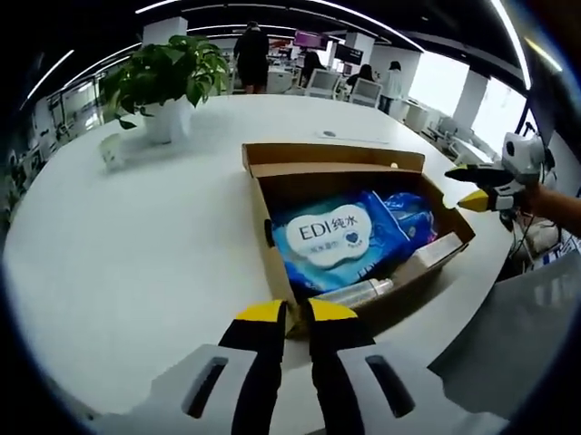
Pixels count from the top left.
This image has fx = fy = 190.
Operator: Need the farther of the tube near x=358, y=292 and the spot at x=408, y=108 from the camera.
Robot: the spot at x=408, y=108
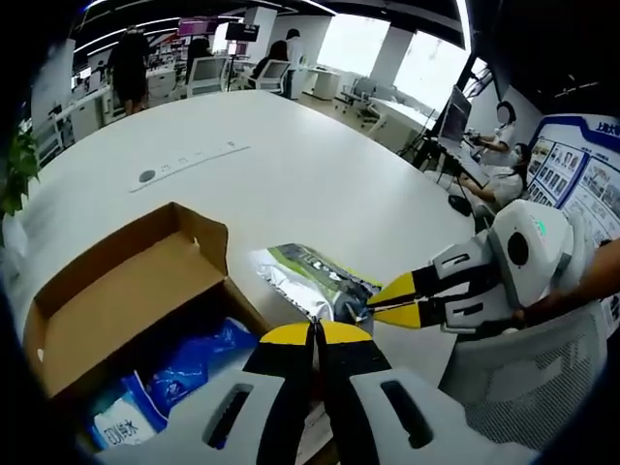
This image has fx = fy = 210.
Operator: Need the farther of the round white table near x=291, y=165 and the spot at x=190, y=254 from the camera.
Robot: the round white table near x=291, y=165
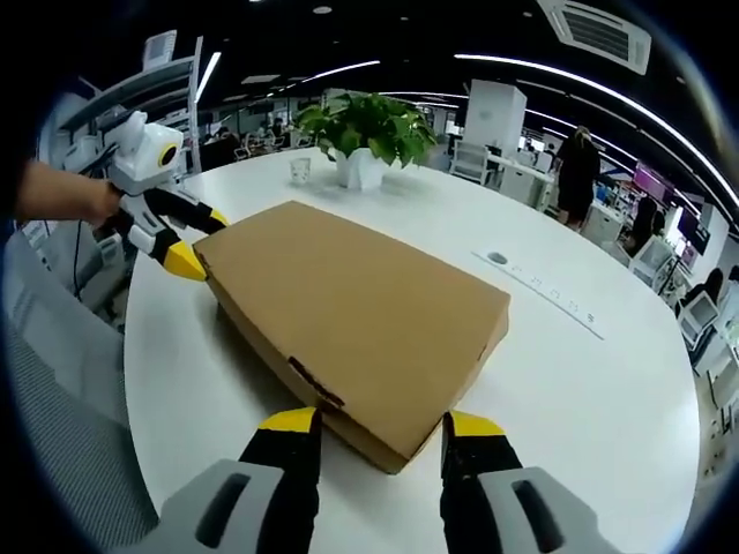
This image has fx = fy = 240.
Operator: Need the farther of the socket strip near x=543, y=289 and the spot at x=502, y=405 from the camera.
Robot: the socket strip near x=543, y=289
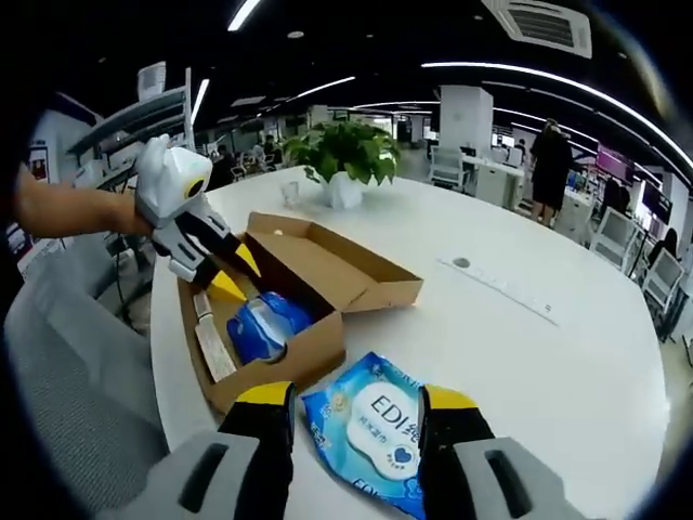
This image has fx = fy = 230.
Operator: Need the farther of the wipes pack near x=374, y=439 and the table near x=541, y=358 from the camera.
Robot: the table
